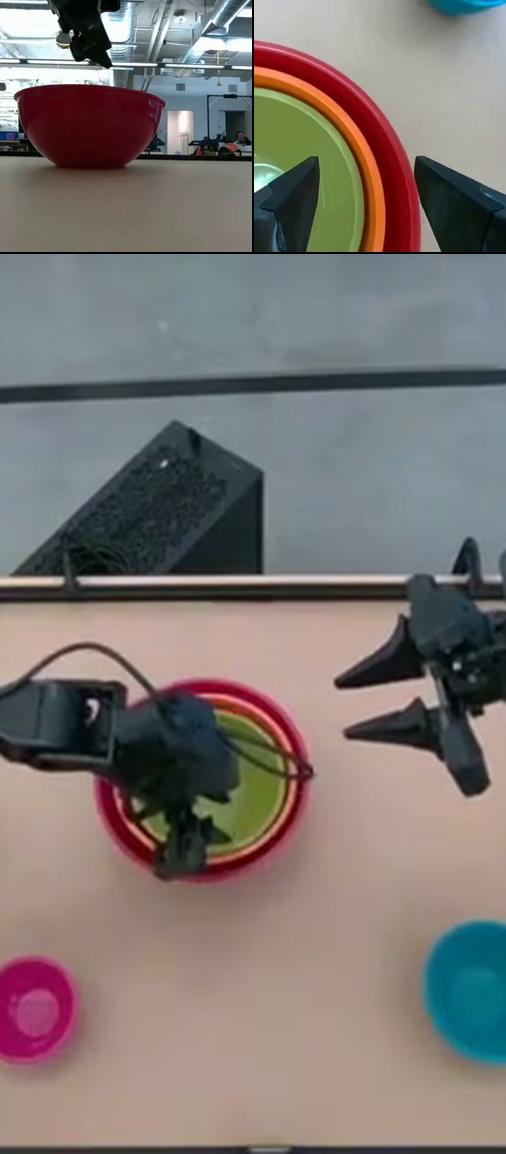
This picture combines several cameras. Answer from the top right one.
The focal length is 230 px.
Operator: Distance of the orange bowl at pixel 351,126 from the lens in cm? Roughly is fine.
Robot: 18 centimeters.
